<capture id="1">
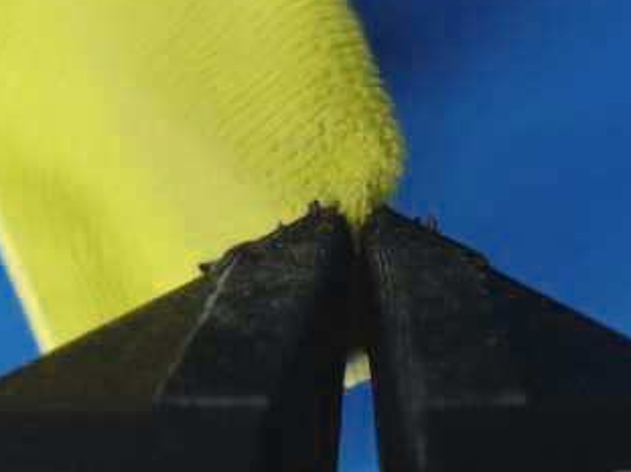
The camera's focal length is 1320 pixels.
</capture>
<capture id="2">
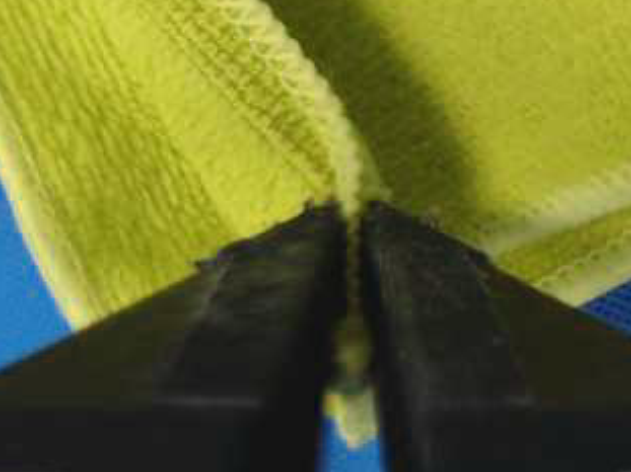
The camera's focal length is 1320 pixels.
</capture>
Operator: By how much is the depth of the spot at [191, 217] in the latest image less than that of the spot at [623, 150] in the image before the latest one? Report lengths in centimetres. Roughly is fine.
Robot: 9 centimeters
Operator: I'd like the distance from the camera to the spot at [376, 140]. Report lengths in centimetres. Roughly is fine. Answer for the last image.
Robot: 17 centimeters
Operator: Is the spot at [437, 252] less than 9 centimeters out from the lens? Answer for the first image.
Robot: No
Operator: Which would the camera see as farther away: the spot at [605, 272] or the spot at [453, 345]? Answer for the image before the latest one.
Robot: The spot at [605, 272]
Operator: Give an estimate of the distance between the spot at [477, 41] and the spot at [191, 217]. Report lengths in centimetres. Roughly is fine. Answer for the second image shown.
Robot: 5 centimeters
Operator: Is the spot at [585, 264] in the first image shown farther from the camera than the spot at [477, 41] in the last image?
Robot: Yes
